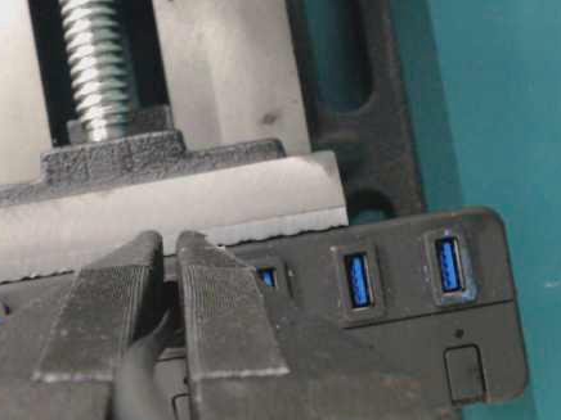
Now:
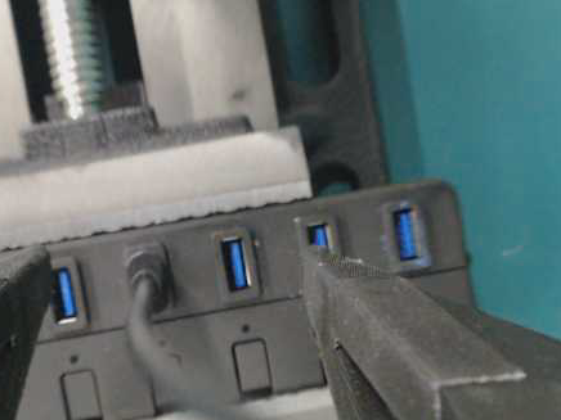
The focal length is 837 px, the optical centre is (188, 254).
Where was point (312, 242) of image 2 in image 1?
[349, 272]
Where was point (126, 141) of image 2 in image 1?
[152, 166]
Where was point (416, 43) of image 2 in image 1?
[452, 66]
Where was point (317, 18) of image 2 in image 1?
[349, 40]
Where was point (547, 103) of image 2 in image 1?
out of view
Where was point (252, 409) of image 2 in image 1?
out of view
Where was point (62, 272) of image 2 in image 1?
hidden
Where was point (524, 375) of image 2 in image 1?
on the gripper
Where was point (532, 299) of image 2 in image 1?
out of view
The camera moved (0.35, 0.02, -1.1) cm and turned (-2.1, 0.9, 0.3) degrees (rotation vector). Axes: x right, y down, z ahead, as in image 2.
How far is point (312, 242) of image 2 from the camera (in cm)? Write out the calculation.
Same point in image 1: (349, 272)
Lens distortion: small
With the camera's turn undone = (349, 272) rotated by (2.1, -0.9, -0.3) degrees = (335, 241)
Shift in x = 335 - 312 = 23 px
Pixels from centre = 335 - 188 = 147 px
Depth = (focal length · move right - pixels from centre · move ahead) / shift = (837 · 0.35 - 147 · (-1.1)) / 23 = (292.95 - (-161.7)) / 23 = 454.65 / 23 = 19.8 cm
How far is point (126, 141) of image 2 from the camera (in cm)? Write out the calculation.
Same point in image 1: (152, 166)
Lens distortion: small
With the camera's turn undone = (152, 166) rotated by (2.1, -0.9, -0.3) degrees = (138, 135)
Shift in x = 138 - 126 = 12 px
Pixels from centre = 138 - 188 = -50 px
Depth = (focal length · move right - pixels from centre · move ahead) / shift = (837 · 0.35 - (-50) · (-1.1)) / 12 = (292.95 - 55) / 12 = 237.95 / 12 = 19.8 cm
